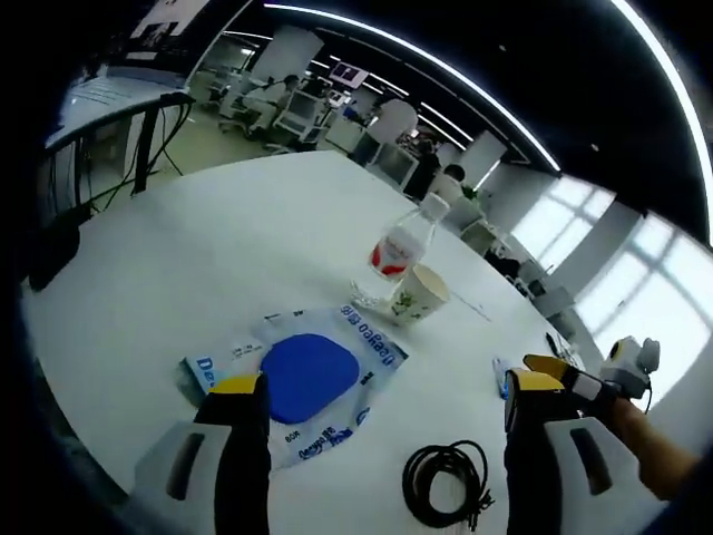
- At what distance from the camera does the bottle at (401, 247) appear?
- 0.27m
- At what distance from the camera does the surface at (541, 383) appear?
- 0.08m
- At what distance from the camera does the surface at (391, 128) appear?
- 2.23m
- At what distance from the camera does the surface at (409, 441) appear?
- 0.21m
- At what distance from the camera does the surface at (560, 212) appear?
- 3.04m
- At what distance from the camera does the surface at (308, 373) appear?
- 0.19m
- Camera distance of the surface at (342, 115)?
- 4.38m
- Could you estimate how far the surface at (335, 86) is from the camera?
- 2.58m
